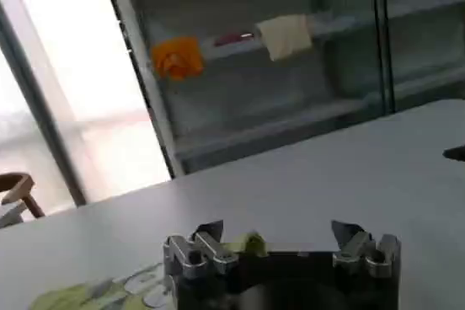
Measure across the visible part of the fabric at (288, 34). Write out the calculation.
Real size ≈ 19.9 cm
Edge pixels: (263, 42), (308, 29)
Size in the image = √((308 − 263)² + (42 − 29)²) = 47 px
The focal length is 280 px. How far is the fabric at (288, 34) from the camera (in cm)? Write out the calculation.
Distance from the camera = focal length × real size ÷ size in the image = 280 × 19.9 ÷ 47 = 118.6 cm
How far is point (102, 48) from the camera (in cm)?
151.5
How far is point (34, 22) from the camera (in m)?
1.440
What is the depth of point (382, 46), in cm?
113.8
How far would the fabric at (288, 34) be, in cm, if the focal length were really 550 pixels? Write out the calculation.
Distance from the camera = focal length × real size ÷ size in the image = 550 × 19.9 ÷ 47 = 232.9 cm
